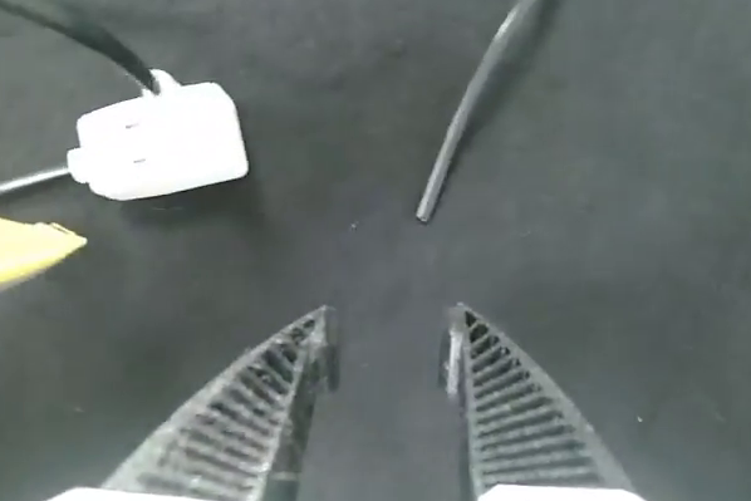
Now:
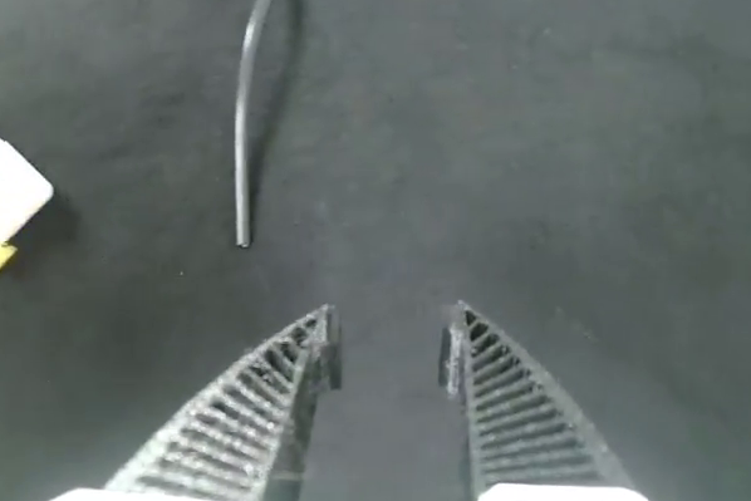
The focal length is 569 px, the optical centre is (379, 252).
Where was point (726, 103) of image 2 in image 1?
out of view
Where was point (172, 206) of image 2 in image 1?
[362, 156]
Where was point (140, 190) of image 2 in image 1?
[336, 130]
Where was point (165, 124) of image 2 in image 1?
[380, 75]
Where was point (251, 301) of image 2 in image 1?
[407, 274]
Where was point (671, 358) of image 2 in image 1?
out of view
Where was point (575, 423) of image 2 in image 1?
on the gripper
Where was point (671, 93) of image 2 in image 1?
out of view
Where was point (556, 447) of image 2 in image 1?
on the gripper
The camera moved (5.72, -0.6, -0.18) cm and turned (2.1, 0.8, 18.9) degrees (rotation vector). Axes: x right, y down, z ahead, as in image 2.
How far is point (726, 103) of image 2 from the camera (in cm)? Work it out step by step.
Match in image 1: out of view, so can't triangulate
Estimated depth ~ 22.2 cm
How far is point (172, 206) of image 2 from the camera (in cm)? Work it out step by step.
Match in image 1: (362, 156)
Lens distortion: small
Without the rotation = (362, 156) rotated by (-2.1, -0.8, -18.9) degrees = (328, 189)
Disparity in x = 328 - 172 = 156 px
Pixels from centre = 328 - 379 = -51 px
Depth = (focal length * move right - pixels from centre * move ahead) / disparity = (569 * 5.72 - (-51) * (-0.18)) / 156 = (3254.68 - 9.18) / 156 = 3245.5 / 156 = 20.8 cm
